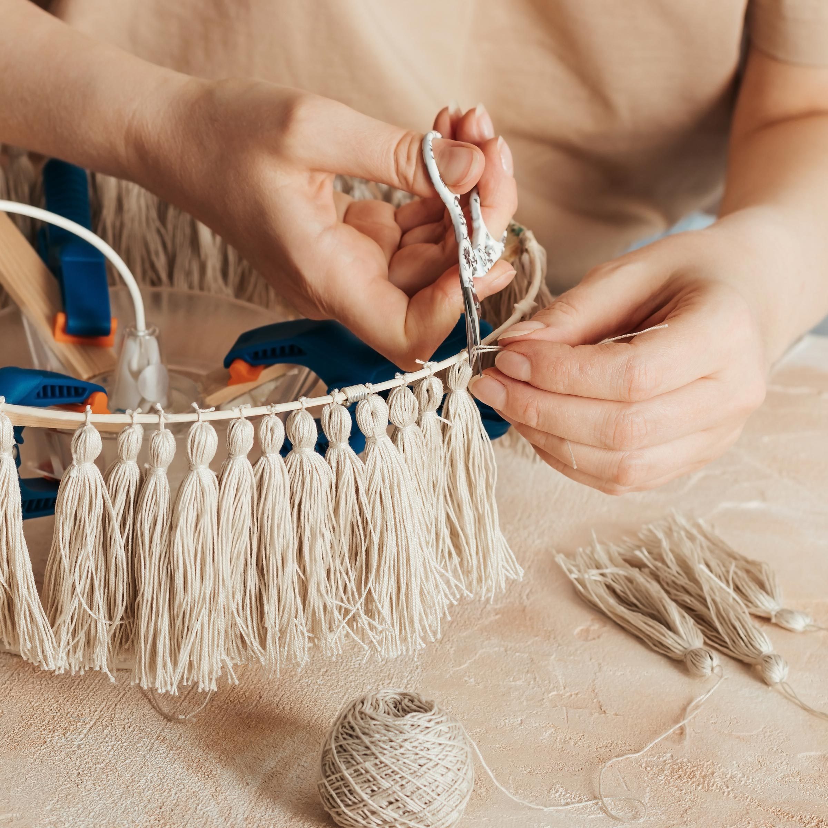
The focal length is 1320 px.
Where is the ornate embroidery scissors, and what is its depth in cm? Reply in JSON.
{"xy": [467, 247], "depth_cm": 50.3}
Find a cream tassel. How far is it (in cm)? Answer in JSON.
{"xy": [198, 569], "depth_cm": 46.2}
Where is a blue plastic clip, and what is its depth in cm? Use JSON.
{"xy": [338, 362], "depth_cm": 52.8}
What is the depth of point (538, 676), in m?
0.525
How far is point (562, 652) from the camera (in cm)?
53.8
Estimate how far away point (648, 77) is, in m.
0.702
